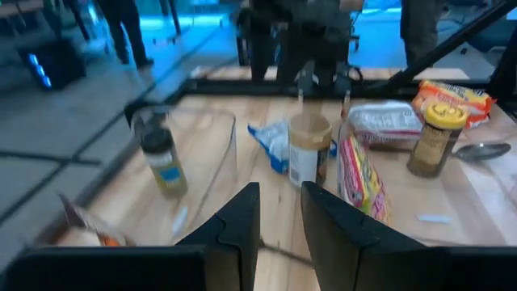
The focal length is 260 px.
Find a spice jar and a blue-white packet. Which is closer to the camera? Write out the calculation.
Spice jar: pixel (446, 116), depth: about 34.6 cm
Blue-white packet: pixel (271, 136), depth: about 46.1 cm
Comparison: 34.6 < 46.1
Closer to the camera: spice jar
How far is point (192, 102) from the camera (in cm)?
67.1
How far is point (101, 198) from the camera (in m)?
0.43
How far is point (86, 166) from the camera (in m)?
1.88
